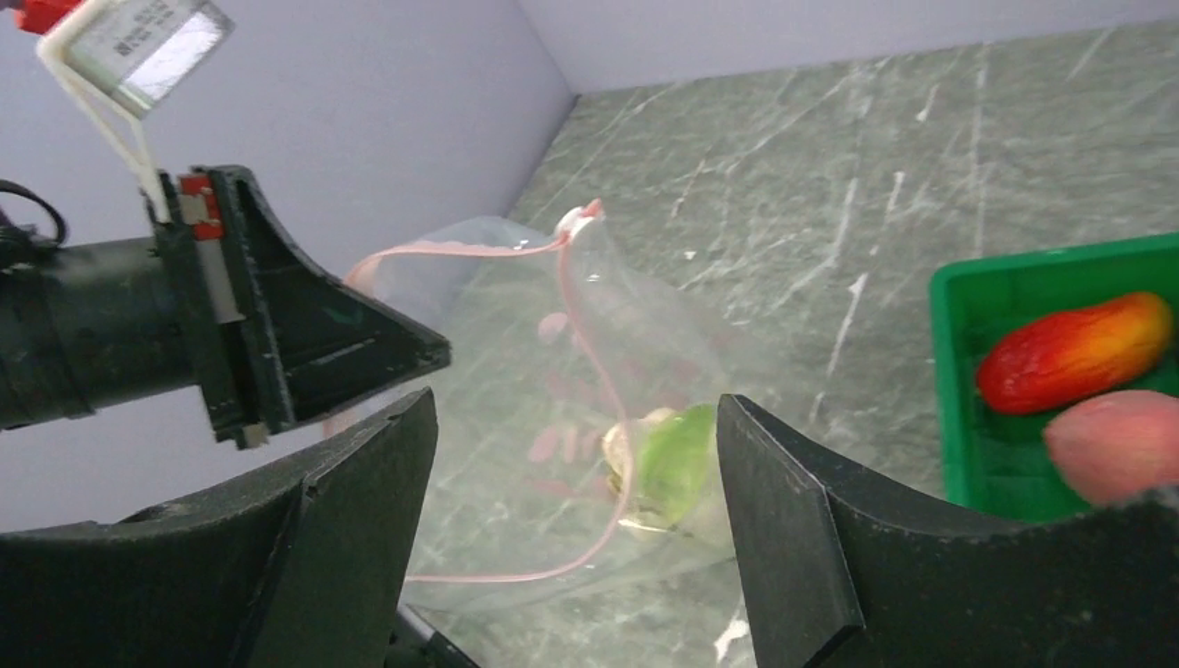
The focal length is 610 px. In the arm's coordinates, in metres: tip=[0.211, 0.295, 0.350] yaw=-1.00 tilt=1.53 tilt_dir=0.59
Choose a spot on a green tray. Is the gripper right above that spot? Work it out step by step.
Green tray: pixel (993, 292)
Where the gripper would land: (876, 638)
Gap right in the picture ≈ 0.137 m
Gap up in the picture ≈ 0.195 m
Picture right, in the arm's axes = (cos(yaw), sin(yaw)) = (cos(-1.00), sin(-1.00)) = (0.540, -0.841)
Picture up, in the arm's axes = (-sin(yaw), cos(yaw)) = (0.841, 0.540)
Move = gap right × picture right + gap up × picture up = 0.137 × (0.540, -0.841) + 0.195 × (0.841, 0.540) = (0.238, -0.010) m
Goal = tip + move = (0.211, 0.295) + (0.238, -0.010) = (0.449, 0.285) m
Length of the move = √(0.238² + (-0.010)²) = 0.238 m
Lined up (within 0.02 m)? 0.238 ≥ 0.02, so no
